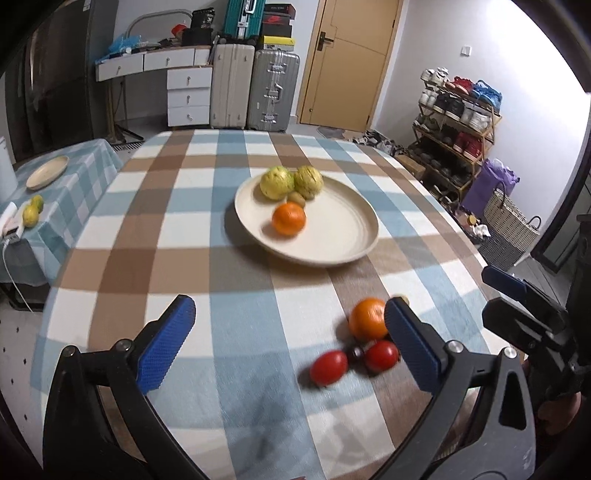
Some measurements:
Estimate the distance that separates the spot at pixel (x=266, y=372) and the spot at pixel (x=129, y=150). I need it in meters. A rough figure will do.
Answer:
Close to 1.79 meters.
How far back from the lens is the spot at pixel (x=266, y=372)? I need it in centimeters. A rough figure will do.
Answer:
It's about 16 centimeters away.
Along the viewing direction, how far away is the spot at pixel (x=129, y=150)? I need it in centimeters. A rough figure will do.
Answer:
Estimated at 131 centimeters.
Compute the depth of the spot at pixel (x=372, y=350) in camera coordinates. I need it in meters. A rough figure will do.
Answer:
The camera is 0.17 meters from the spot at pixel (x=372, y=350).
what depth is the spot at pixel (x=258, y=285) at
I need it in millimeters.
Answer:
Estimated at 229 millimeters.
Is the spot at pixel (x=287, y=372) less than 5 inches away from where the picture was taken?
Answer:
no
